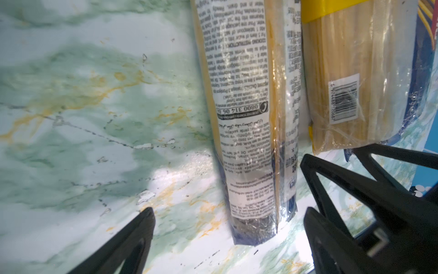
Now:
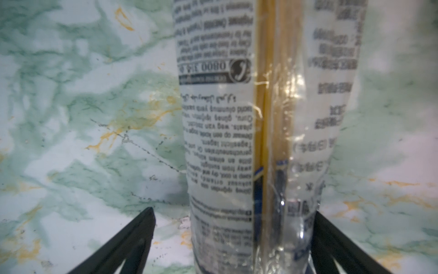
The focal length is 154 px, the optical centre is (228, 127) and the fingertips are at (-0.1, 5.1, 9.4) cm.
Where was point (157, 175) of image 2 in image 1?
[108, 156]
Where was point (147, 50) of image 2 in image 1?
[85, 21]
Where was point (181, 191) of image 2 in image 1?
[138, 166]
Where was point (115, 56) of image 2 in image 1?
[33, 21]
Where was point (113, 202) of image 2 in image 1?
[43, 201]
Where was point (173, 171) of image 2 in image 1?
[126, 149]
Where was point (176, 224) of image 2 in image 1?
[134, 201]
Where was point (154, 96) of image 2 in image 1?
[98, 71]
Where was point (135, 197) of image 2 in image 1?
[78, 187]
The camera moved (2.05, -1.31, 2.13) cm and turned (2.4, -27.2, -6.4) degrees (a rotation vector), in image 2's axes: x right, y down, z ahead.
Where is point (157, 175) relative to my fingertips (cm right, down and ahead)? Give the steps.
Same point in image 1: (108, 156)
Lens distortion: small
Corrected for the turn = (108, 156) rotated by (-2.4, 27.2, 6.4) degrees = (196, 149)
Shift in x = 196 − 157 = 39 px
Pixels from centre = 196 − 228 = -32 px
Depth = (focal length × move right − pixels from centre × move ahead) ÷ shift = (154 × 2.05 − (-32) × 2.13) ÷ 39 = (315.7 − (-68.16)) ÷ 39 = 383.86 ÷ 39 = 9.8 cm
Right of the camera ≈ -4.6 cm
Down from the camera ≈ 2.9 cm
From the fingertips = (right, down, depth) − fingertips = (-4.6, 2.9, 9.8) − (-0.1, 5.1, 9.4) = (-4.5, -2.2, 0.4) cm
Is that point where the fingertips would close? maybe
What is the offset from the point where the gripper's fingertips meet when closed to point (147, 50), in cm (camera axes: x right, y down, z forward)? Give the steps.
Same point in image 1: (85, 21)
Lens distortion: small
Corrected for the turn = (85, 21) rotated by (-2.4, 27.2, 6.4) degrees = (195, 45)
Shift in x = 195 − 147 = 48 px
Pixels from centre = 195 − 228 = -33 px
Depth = (focal length × move right − pixels from centre × move ahead) ÷ shift = (154 × 2.05 − (-33) × 2.13) ÷ 48 = (315.7 − (-70.29)) ÷ 48 = 385.99 ÷ 48 = 8.0 cm
Right of the camera ≈ -4.3 cm
Down from the camera ≈ -3.8 cm
From the fingertips = (right, down, depth) − fingertips = (-4.3, -3.8, 8.0) − (-0.1, 5.1, 9.4) = (-4.2, -8.9, -1.4) cm
Is that point where the fingertips would close? no
